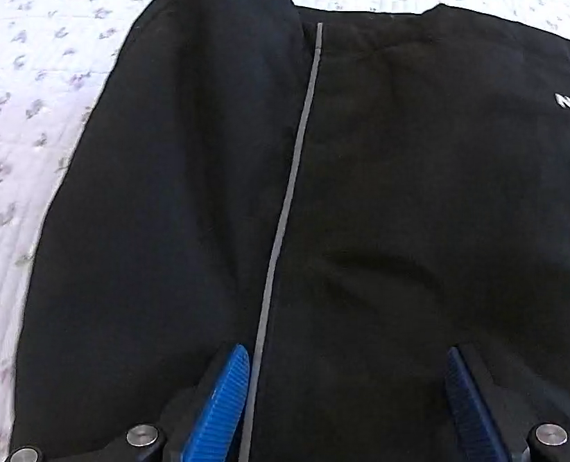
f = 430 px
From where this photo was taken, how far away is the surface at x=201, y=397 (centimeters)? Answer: 8.9 centimeters
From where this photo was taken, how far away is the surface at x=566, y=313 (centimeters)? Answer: 11.5 centimeters
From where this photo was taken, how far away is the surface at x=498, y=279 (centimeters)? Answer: 12.4 centimeters
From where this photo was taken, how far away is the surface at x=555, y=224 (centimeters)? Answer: 12.6 centimeters
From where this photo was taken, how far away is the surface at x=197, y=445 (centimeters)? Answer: 7.5 centimeters
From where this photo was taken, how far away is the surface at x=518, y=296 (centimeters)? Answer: 12.0 centimeters
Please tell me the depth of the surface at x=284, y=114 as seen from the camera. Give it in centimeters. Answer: 16.1 centimeters
